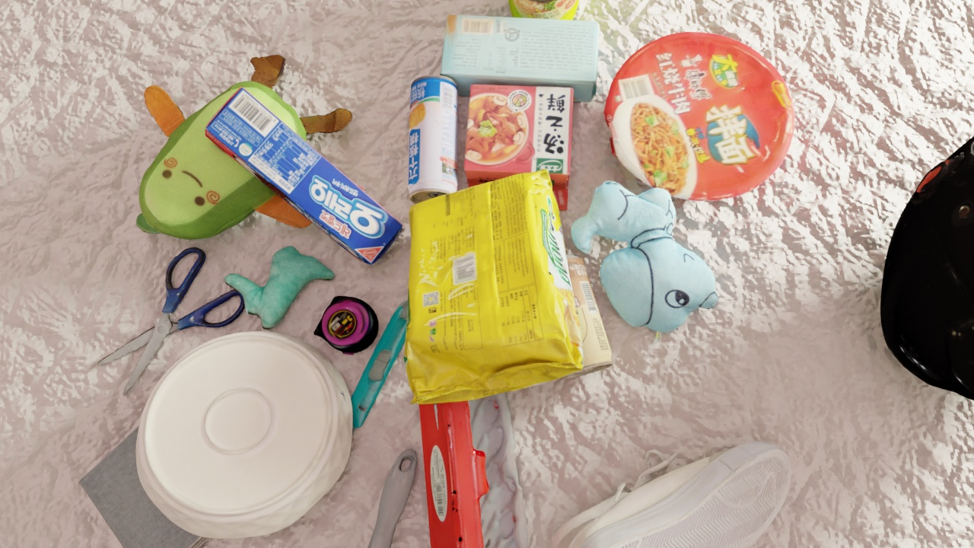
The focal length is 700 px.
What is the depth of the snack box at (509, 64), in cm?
78.1
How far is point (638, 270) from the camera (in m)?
0.679
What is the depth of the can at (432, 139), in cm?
75.9
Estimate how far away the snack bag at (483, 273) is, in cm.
65.4
